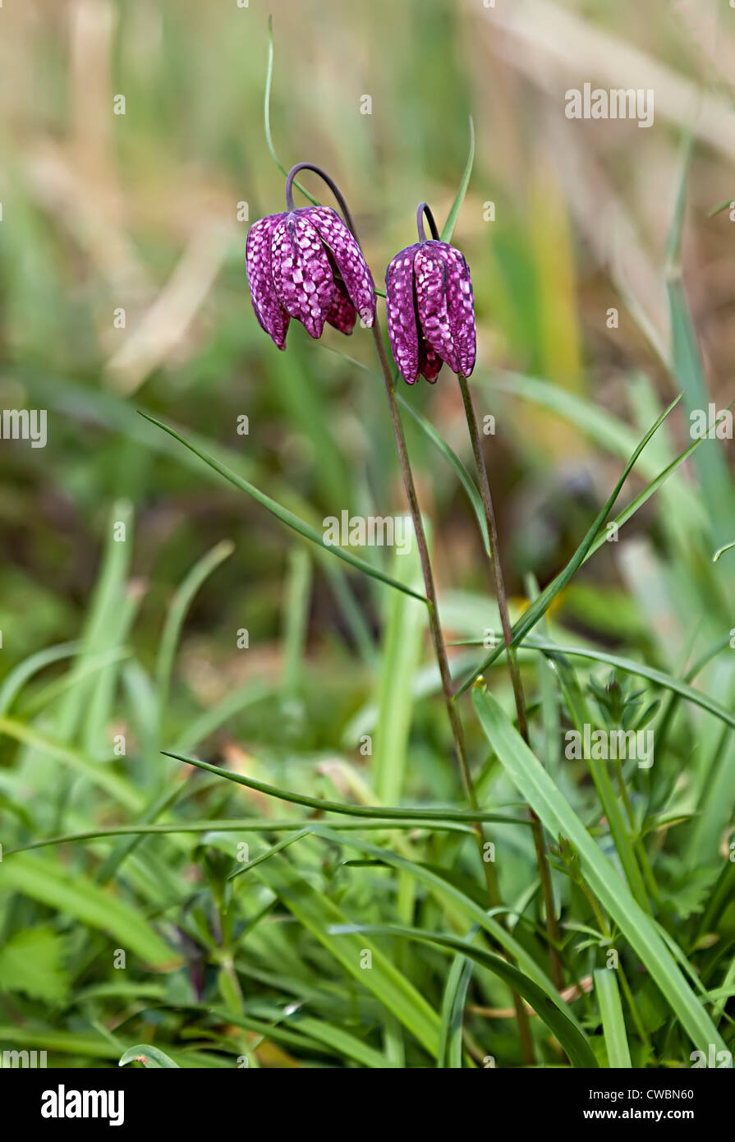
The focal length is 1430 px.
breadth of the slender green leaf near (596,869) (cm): 0.7
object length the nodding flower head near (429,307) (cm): 4.5
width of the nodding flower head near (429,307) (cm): 2.2
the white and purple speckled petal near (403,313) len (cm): 3.4
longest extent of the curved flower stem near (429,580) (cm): 25.7
